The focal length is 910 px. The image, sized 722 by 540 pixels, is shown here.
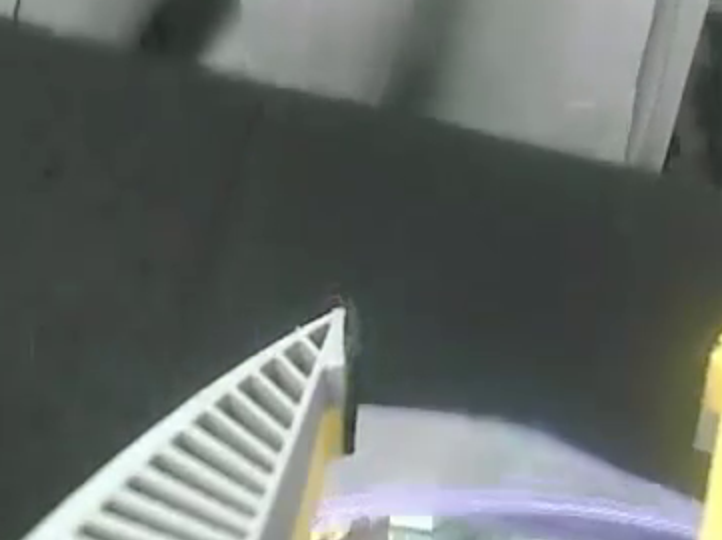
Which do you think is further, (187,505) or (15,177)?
(15,177)

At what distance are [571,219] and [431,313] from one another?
0.327 feet

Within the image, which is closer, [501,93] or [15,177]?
[15,177]

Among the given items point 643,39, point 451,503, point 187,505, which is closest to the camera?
point 187,505

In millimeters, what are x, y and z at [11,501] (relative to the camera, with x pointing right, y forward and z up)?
(-140, 395, -92)

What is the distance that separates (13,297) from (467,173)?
0.233 metres

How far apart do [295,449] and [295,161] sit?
396 millimetres

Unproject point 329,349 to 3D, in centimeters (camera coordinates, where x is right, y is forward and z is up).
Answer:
(-0.4, 12.2, -1.0)

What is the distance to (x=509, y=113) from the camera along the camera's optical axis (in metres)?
0.830

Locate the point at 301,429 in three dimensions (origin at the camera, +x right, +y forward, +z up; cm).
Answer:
(-0.7, 10.6, -1.8)

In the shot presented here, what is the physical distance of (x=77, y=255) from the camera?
45.4 centimetres

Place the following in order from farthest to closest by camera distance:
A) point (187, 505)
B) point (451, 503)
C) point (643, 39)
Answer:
point (643, 39) → point (451, 503) → point (187, 505)

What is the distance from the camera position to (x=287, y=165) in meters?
0.488

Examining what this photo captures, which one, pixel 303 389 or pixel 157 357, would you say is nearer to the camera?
pixel 303 389

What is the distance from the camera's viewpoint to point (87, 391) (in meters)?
0.421

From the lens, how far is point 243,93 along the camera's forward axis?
1.670 ft

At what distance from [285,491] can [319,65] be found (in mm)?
669

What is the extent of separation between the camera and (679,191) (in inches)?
19.70

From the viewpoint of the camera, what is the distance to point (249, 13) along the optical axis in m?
0.729

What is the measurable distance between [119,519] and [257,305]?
359 mm

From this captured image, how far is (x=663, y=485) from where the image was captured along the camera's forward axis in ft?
1.359

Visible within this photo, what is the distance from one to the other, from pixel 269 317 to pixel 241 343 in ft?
0.059

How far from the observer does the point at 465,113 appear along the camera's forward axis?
854 millimetres
